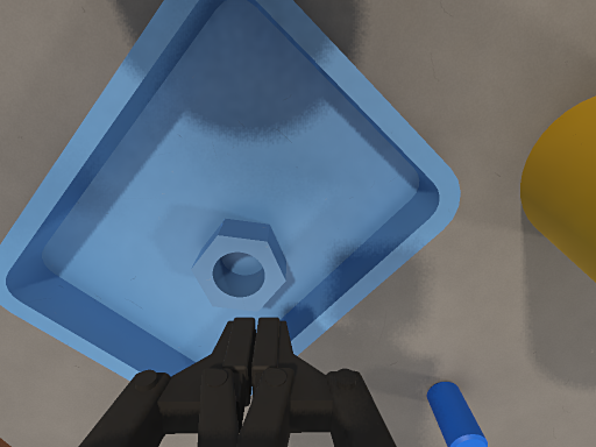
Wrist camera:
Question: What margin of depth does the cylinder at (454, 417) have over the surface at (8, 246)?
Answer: Approx. 41 mm

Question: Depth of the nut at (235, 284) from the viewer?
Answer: Approx. 151 mm

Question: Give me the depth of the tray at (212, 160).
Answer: Approx. 138 mm

